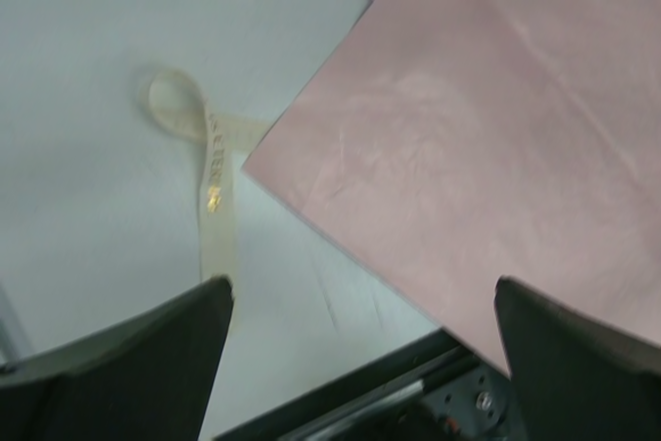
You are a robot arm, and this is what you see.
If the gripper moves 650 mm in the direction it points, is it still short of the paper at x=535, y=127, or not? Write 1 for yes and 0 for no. 0
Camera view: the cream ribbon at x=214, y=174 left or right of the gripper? Left.
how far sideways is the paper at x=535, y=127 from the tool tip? Right by 165 mm.
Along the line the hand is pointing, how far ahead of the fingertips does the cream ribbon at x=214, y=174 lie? 164 mm.
